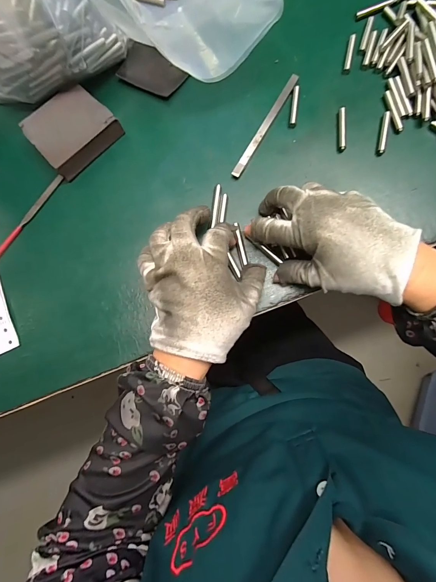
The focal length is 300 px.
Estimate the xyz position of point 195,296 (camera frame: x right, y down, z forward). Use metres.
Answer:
(-0.017, 0.003, 0.240)

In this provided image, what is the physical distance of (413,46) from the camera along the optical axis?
0.302m

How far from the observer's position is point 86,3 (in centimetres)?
27.5

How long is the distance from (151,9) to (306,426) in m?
0.498

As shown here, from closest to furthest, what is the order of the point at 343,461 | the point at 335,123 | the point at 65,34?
the point at 343,461
the point at 65,34
the point at 335,123

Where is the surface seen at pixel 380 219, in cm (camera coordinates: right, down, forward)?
(13.0, -5.7, 22.8)

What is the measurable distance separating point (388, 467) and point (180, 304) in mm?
184

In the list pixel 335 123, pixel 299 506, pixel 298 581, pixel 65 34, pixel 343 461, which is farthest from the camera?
pixel 335 123

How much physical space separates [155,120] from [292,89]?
157 mm

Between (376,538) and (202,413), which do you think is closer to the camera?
(376,538)

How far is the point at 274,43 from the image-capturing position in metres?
0.326

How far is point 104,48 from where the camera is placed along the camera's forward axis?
1.001ft

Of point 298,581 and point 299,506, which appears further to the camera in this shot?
point 299,506

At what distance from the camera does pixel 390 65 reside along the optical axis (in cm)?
30.8

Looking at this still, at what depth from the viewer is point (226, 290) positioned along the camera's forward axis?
244 mm

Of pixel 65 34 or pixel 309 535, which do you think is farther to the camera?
pixel 65 34

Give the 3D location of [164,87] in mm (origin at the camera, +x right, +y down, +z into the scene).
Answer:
(-60, -231, 326)

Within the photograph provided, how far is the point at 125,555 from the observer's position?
0.774 feet

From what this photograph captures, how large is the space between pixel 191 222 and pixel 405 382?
3.348 feet

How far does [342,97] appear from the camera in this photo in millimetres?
313

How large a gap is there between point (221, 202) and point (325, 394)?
26.5cm

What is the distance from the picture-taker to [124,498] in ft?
0.788

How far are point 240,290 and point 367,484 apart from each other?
0.159 meters
